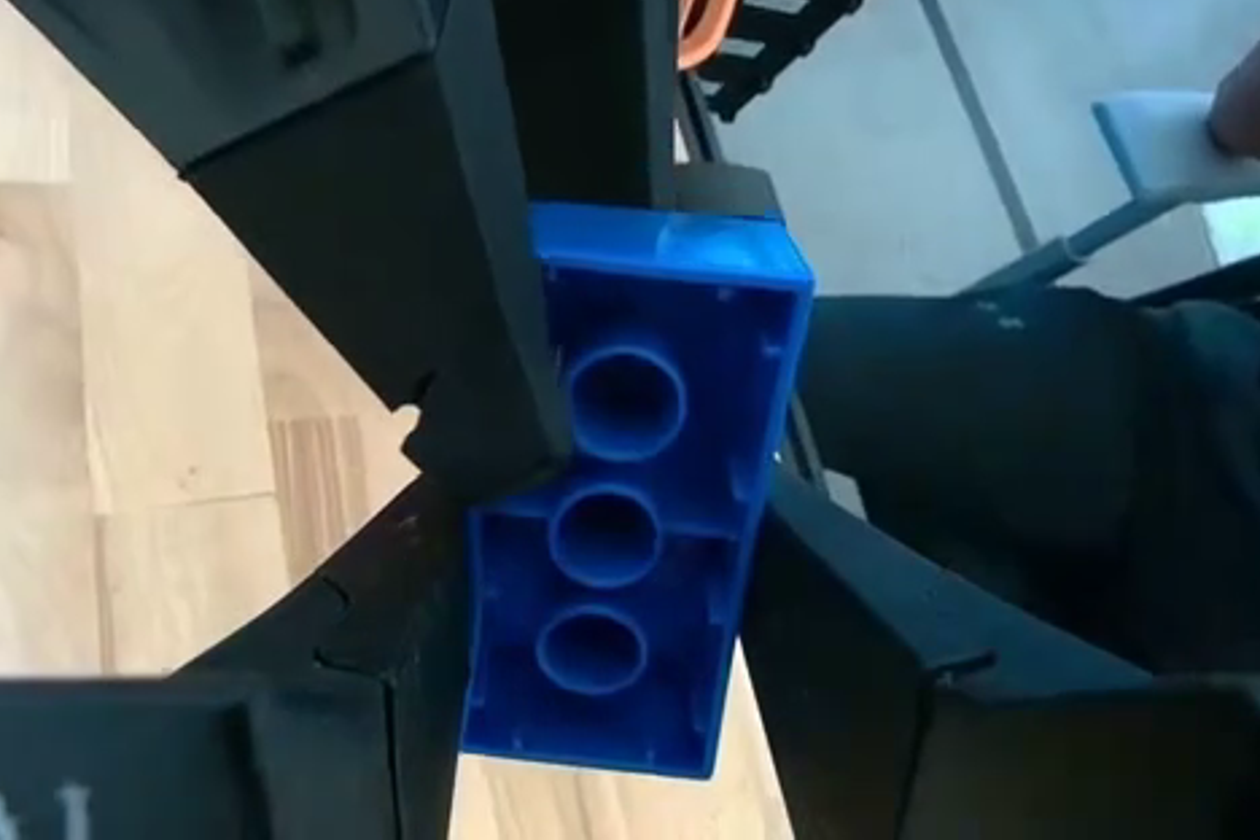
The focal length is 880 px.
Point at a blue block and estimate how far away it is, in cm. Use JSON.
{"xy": [609, 555], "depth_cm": 9.1}
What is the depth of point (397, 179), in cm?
6.6
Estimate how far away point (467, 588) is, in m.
0.091
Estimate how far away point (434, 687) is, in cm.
7.7
